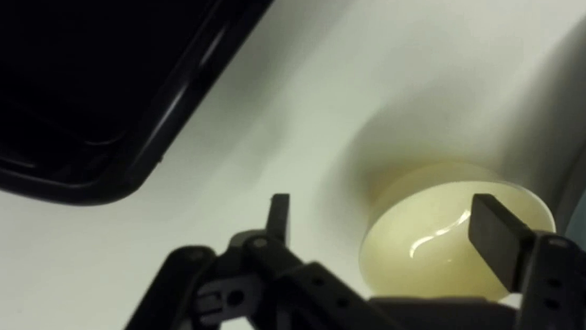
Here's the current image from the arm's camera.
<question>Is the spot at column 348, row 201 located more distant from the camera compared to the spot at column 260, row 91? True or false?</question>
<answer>true</answer>
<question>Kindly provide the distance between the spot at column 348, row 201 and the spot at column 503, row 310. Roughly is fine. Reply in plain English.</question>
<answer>Around 11 cm.</answer>
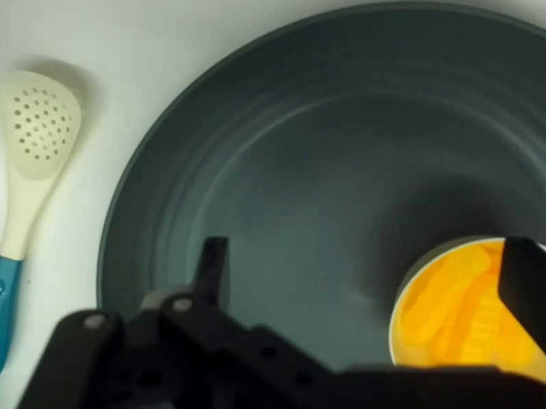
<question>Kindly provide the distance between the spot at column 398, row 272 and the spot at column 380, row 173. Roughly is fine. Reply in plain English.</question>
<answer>Around 5 cm.</answer>
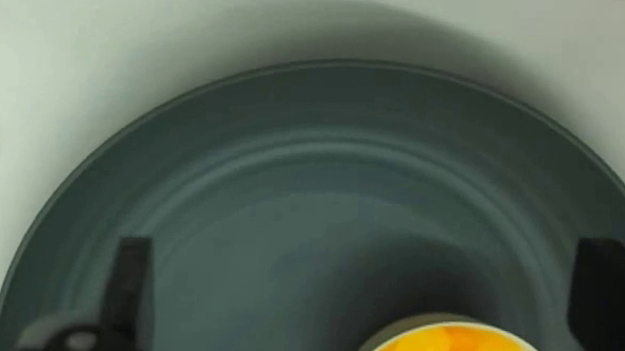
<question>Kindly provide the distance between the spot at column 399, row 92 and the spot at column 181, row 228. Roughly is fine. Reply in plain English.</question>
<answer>Around 10 cm.</answer>
